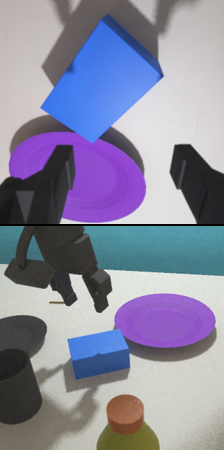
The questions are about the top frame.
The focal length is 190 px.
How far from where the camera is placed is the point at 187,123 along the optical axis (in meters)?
0.22

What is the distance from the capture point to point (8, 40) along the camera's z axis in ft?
0.61

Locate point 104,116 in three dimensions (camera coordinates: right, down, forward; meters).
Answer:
(-0.008, 0.005, 0.172)

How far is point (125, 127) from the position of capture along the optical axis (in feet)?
0.75

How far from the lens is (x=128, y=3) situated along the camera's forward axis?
16.2 cm

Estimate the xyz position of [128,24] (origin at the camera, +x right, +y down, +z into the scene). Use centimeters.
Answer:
(1.5, -7.7, 17.0)

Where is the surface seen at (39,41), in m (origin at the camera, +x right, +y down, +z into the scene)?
(-0.072, -0.069, 0.185)

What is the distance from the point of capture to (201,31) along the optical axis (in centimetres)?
16.8

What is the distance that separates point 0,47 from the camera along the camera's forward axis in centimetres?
19.1

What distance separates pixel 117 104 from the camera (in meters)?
0.16

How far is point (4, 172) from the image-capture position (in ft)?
0.98

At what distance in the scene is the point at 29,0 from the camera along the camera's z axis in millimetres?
167
